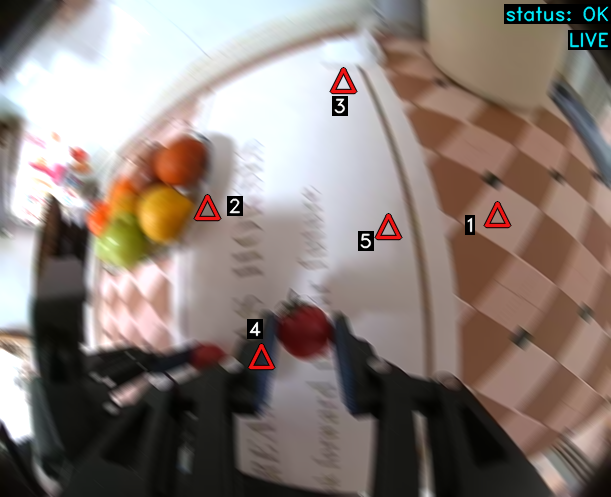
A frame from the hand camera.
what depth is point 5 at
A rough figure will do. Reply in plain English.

The depth is 0.16m.

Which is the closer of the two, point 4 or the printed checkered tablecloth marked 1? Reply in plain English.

Point 4 is in front.

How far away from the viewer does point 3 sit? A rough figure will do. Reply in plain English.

The depth is 0.20m.

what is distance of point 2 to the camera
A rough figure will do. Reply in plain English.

Depth: 0.23m.

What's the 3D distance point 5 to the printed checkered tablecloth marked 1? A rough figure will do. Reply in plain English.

Estimated: 0.09m.

